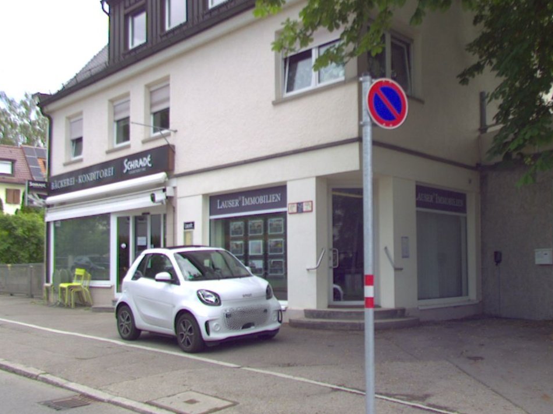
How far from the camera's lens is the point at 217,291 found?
28.2 feet

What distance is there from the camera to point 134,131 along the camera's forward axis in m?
15.7

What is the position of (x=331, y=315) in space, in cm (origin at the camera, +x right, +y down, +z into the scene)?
(100, 190, 1037)

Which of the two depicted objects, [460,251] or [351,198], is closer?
[460,251]

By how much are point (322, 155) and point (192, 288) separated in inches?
144

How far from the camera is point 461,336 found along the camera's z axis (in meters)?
9.24

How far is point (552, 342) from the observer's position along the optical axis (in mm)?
8652

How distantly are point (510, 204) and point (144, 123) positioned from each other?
928 centimetres

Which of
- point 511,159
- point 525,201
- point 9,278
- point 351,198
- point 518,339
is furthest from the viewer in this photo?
point 9,278

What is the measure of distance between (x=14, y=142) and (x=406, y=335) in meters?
67.3

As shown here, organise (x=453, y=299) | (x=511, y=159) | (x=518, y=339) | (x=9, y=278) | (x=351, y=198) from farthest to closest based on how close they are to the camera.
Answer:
(x=9, y=278) > (x=351, y=198) > (x=453, y=299) > (x=511, y=159) > (x=518, y=339)

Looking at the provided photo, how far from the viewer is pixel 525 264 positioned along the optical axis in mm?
11920

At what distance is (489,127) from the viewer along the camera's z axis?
1327cm

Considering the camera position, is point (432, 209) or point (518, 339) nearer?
point (518, 339)

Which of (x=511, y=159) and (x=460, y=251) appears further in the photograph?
(x=460, y=251)

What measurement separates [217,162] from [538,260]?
23.2 ft

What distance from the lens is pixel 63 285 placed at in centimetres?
1652

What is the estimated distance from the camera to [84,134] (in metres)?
17.8

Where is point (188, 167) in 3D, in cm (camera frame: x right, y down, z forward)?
(-205, -87, 1385)

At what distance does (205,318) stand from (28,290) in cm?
1413

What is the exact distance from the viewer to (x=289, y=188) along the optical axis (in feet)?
37.3

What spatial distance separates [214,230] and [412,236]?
4.75m

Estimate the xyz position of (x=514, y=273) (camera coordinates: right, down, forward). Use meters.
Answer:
(5.10, 1.40, 12.17)
